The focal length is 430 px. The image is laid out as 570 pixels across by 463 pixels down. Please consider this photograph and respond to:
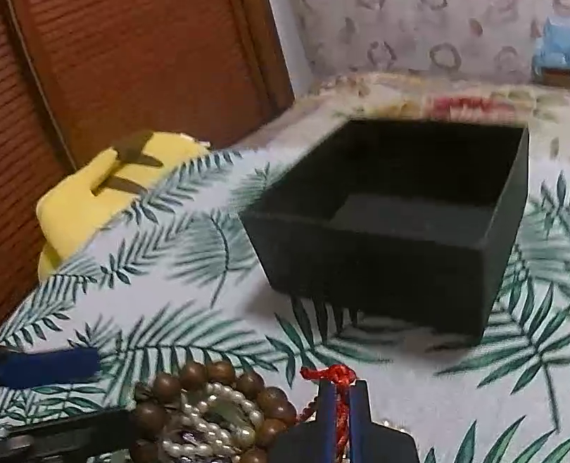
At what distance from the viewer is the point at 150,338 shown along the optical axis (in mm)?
261

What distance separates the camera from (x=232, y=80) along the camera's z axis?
1307 mm

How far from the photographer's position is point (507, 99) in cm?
111.6

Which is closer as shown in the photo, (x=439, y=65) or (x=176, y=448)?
(x=176, y=448)

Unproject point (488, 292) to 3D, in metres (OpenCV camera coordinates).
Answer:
(0.090, 0.026, 0.177)

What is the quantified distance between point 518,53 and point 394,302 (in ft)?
6.60

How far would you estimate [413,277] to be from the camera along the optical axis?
185 mm

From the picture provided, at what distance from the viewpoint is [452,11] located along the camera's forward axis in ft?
5.76

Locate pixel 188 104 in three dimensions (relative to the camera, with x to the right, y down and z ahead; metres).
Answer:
(-0.276, -0.361, 1.174)

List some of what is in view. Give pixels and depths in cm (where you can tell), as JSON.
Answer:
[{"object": "floral cover", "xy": [521, 109], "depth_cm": 104.6}, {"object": "red cord bracelet", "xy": [335, 376]}]

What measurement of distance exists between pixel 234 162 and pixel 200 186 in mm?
48

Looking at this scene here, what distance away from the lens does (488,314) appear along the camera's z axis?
0.615 feet

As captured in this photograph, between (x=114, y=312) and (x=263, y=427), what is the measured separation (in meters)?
0.18

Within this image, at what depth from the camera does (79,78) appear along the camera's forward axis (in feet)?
2.88

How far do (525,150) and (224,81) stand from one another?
1183 millimetres

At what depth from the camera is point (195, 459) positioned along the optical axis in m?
0.16

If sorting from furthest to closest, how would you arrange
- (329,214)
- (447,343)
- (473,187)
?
1. (329,214)
2. (473,187)
3. (447,343)

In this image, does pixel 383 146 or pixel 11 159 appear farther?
pixel 11 159
